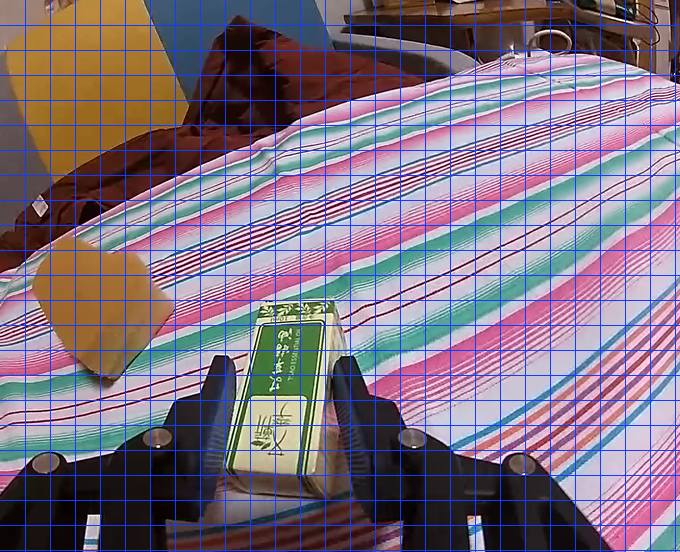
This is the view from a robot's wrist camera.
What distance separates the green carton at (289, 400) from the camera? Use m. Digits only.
0.102
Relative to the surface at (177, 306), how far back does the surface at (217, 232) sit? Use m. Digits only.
0.044
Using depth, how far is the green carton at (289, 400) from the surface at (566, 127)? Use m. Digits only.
0.305
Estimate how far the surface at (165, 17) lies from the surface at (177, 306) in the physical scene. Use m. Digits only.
0.774
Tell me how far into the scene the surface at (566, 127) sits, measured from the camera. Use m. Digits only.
0.257
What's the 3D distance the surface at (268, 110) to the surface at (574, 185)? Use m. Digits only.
0.583
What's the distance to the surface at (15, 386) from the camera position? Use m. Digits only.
0.165
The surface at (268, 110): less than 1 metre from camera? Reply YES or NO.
YES
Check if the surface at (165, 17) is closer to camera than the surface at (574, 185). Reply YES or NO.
NO
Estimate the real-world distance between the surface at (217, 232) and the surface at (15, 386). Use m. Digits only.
0.177
